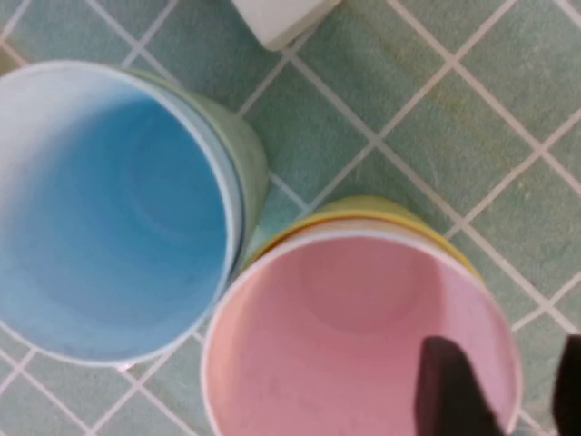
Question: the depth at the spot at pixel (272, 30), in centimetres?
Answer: 18.3 cm

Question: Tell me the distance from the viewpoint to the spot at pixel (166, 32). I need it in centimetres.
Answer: 21.4 cm

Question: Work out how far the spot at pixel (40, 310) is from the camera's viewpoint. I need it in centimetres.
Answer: 15.5 cm

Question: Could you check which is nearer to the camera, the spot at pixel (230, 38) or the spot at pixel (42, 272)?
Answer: the spot at pixel (42, 272)

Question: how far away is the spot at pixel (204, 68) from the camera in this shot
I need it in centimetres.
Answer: 21.5 cm

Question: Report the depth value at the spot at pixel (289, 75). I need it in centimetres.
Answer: 21.1 cm

